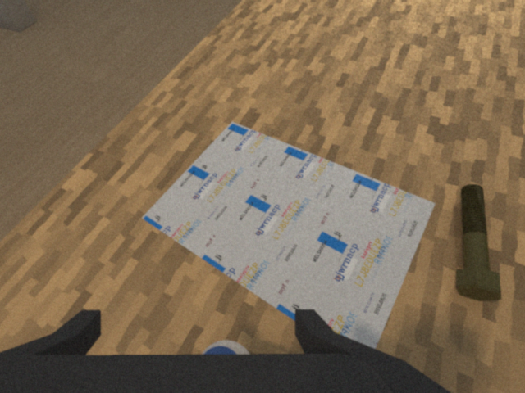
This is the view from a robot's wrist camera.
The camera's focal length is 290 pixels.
Tell me whether the bolt is left or right of the end effector.
Right.
Tell me whether the sheet of paper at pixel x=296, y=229 is left or right of the end effector.
Right.
Tell me whether the spot at pixel x=11, y=327 is left or right of the end effector.
Left.
Tell me whether the spot at pixel x=134, y=237 is left or right of the end effector.
Left.
Tell me whether the spot at pixel x=134, y=161 is left or right of the end effector.
Left.
